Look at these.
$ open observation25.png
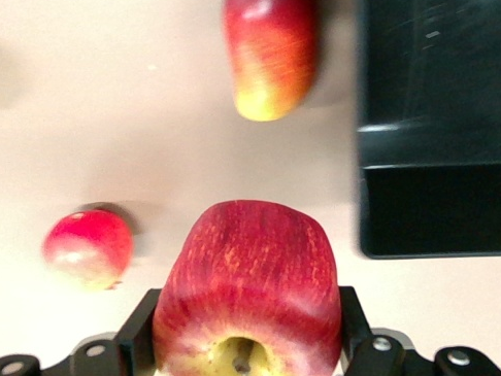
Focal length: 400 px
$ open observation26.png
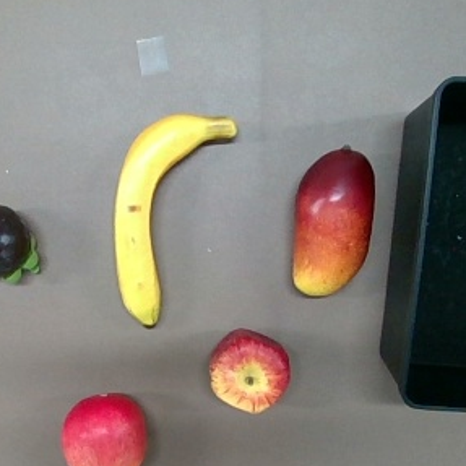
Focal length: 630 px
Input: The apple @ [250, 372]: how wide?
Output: 6.7 cm
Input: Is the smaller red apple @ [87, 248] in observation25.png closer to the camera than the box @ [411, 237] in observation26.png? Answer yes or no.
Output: yes
